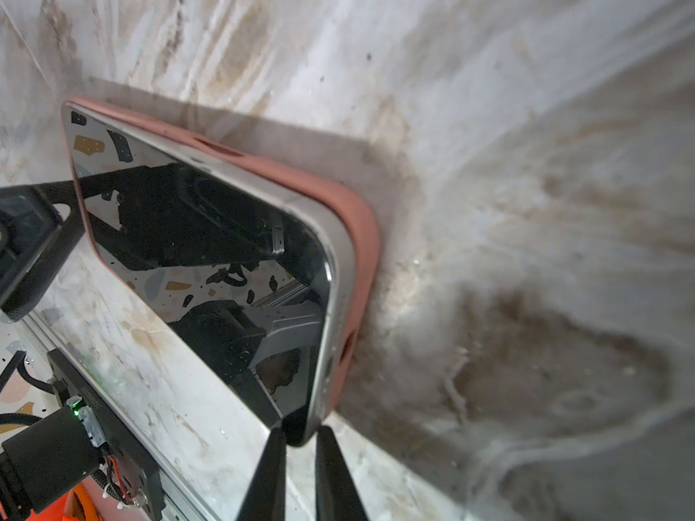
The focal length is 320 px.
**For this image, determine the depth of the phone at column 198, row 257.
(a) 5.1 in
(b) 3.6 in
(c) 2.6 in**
b

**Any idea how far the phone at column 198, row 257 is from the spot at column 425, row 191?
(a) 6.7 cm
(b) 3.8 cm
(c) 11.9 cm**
a

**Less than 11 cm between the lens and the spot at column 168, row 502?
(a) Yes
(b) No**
b

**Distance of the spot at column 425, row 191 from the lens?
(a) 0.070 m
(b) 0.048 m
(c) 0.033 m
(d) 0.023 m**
a

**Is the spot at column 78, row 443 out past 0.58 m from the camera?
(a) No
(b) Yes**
a

